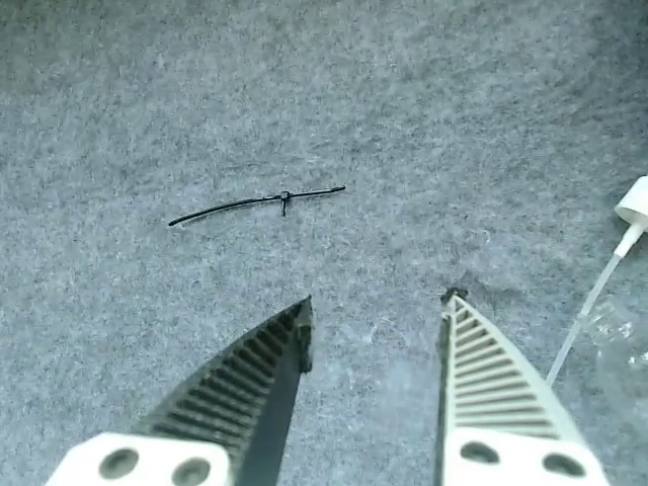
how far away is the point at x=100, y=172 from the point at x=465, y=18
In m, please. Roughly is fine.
about 0.23 m

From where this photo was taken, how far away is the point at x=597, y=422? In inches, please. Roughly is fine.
about 8 in

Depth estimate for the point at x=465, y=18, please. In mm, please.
about 232 mm

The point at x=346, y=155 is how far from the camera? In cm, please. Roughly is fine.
about 25 cm

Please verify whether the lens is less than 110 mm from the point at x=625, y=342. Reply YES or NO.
NO

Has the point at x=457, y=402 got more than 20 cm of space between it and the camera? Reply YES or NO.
NO

